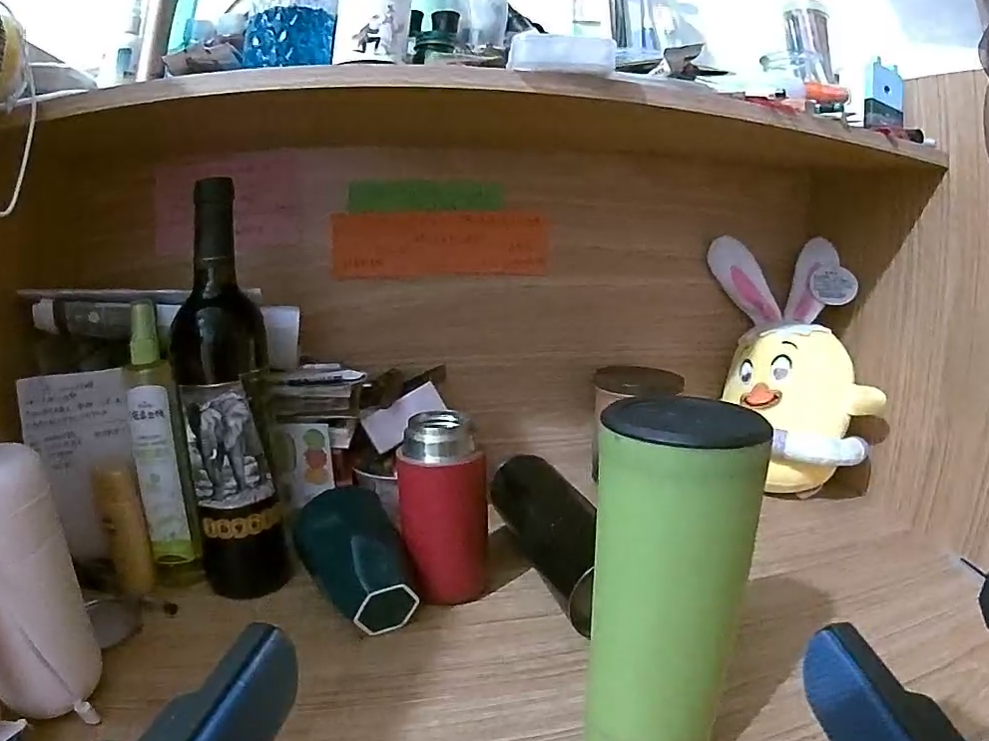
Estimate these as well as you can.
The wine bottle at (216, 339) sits 35 cm from the camera.
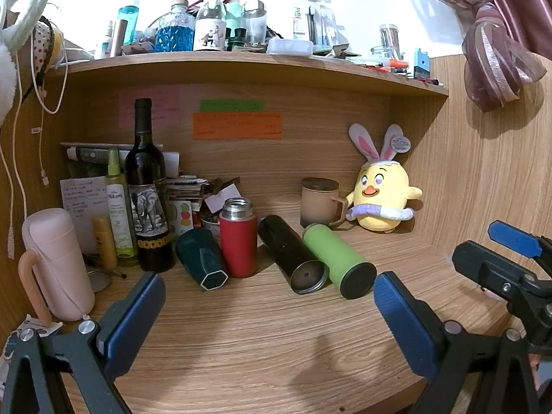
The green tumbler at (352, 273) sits 34 cm from the camera.
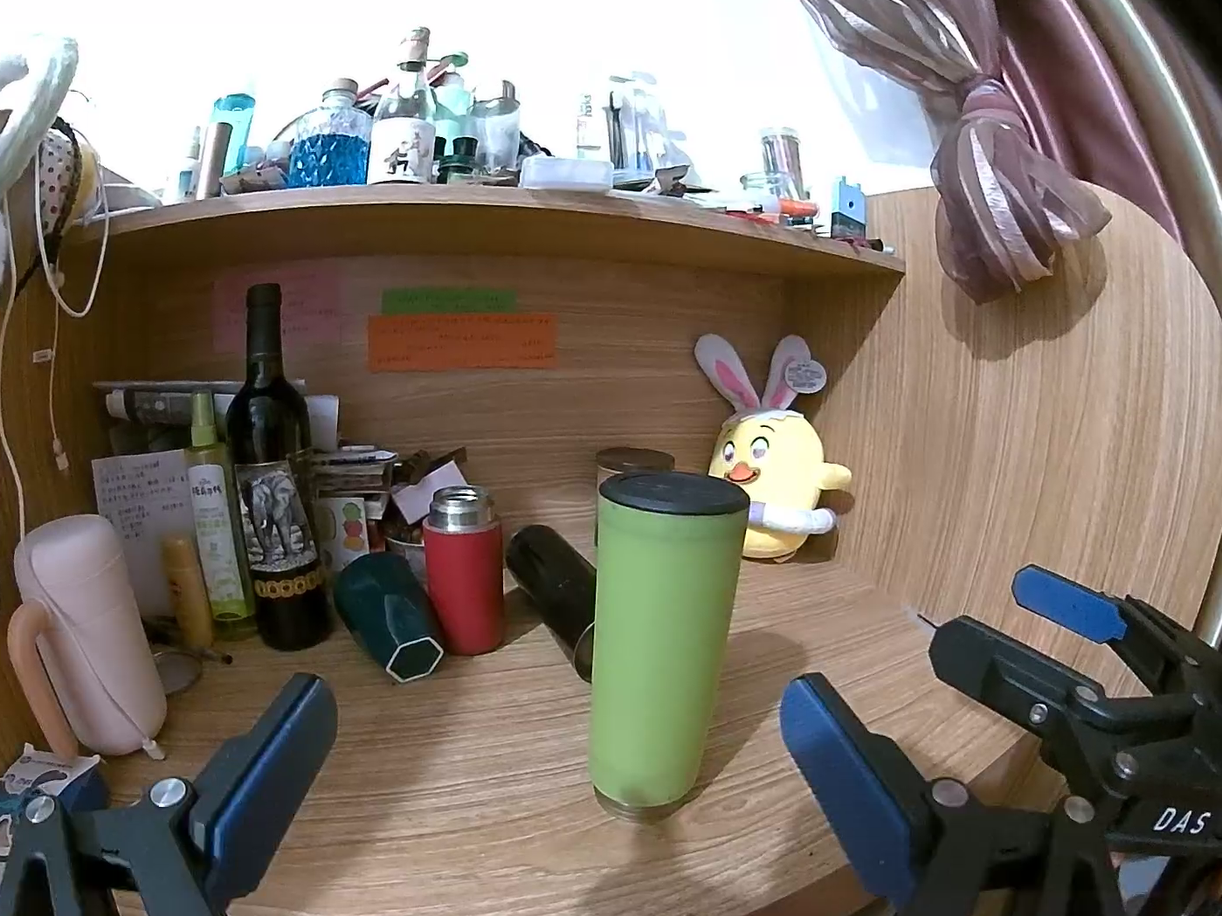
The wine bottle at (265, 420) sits 35 cm from the camera.
